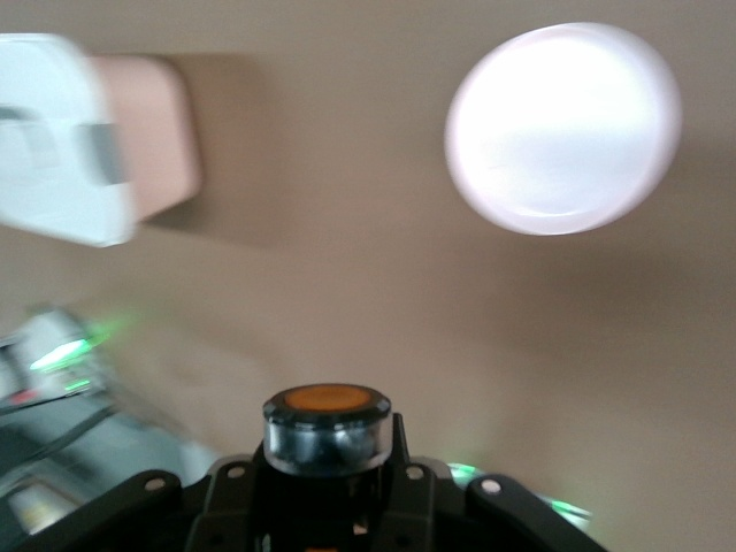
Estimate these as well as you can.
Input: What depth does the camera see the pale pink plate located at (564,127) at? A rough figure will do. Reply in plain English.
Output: The estimated depth of the pale pink plate located at (564,127) from the camera is 408 mm.
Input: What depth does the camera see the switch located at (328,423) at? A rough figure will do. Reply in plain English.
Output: The estimated depth of the switch located at (328,423) from the camera is 110 mm.
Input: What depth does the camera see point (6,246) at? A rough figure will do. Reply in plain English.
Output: The estimated depth of point (6,246) from the camera is 939 mm.
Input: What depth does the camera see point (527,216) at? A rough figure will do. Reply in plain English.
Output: The estimated depth of point (527,216) from the camera is 449 mm.
